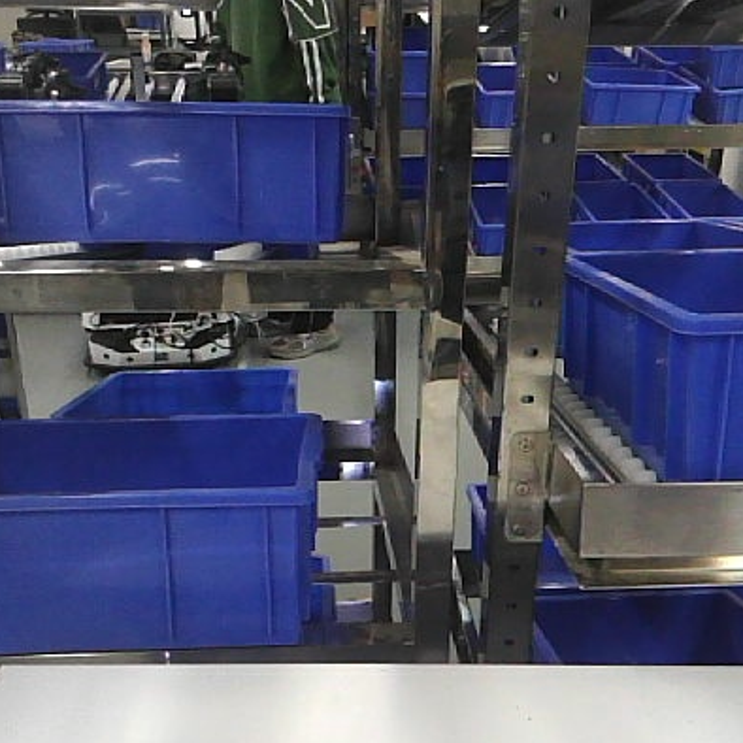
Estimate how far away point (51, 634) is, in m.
0.952
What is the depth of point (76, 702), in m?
0.818
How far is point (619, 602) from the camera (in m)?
1.439
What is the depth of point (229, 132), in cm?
117.6
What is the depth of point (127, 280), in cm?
81.3
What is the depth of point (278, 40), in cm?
308.9
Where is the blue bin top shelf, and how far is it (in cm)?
(53, 170), 118.7 cm
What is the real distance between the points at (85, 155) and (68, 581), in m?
0.566
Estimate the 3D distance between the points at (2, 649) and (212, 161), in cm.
64.2
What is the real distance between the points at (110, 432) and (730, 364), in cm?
78.7
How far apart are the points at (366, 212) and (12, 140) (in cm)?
56.9
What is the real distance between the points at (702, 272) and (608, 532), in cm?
54.9
